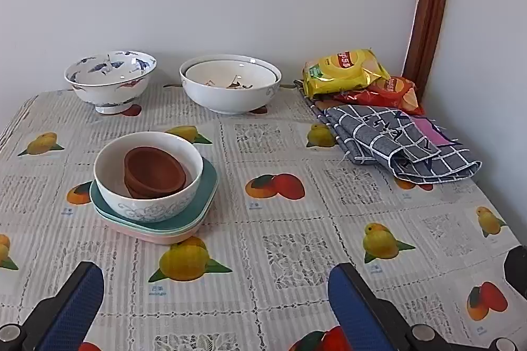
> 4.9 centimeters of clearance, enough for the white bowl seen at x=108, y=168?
Nope
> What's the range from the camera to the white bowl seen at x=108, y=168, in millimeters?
360 millimeters
